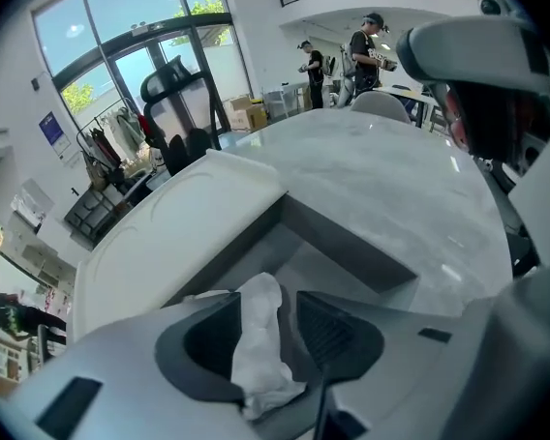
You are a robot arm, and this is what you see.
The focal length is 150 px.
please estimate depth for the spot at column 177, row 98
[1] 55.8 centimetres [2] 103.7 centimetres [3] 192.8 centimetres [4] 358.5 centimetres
[1] 55.8 centimetres
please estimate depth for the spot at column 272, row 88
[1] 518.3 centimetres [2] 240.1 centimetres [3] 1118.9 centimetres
[2] 240.1 centimetres
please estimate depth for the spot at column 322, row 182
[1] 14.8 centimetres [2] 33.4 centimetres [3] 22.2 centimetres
[3] 22.2 centimetres
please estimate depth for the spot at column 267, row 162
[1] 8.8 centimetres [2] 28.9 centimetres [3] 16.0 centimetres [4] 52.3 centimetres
[2] 28.9 centimetres
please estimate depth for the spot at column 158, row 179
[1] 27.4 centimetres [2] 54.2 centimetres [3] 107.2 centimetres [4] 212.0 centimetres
[4] 212.0 centimetres
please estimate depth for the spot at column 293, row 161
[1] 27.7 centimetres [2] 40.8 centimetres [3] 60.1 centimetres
[1] 27.7 centimetres
